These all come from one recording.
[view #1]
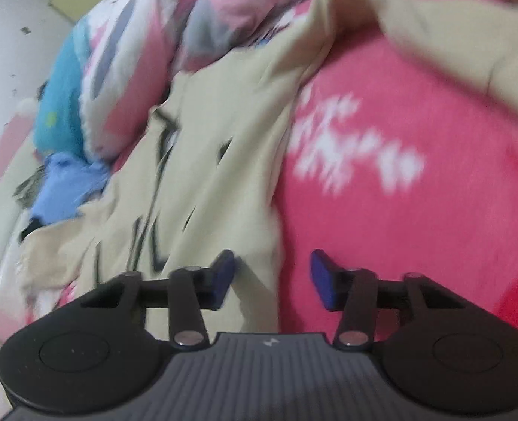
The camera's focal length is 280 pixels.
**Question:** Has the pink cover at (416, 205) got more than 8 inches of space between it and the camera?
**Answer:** no

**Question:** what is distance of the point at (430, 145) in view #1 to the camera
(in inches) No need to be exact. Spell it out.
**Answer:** six inches

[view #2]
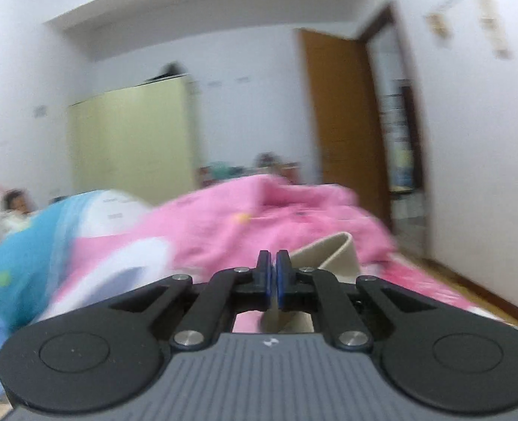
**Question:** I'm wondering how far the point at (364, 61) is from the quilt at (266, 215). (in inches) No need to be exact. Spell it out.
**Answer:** eighty-six inches

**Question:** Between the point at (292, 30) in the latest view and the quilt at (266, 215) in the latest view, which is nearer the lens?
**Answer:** the quilt at (266, 215) in the latest view

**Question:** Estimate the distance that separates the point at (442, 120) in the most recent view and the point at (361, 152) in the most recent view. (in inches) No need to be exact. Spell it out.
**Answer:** thirty-five inches

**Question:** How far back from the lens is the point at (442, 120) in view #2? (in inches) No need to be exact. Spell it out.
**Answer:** fifty-three inches

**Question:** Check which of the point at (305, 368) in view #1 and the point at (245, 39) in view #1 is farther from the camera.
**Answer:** the point at (245, 39) in view #1

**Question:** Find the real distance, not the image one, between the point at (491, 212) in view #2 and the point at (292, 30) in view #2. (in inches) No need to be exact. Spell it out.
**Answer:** eighty-seven inches

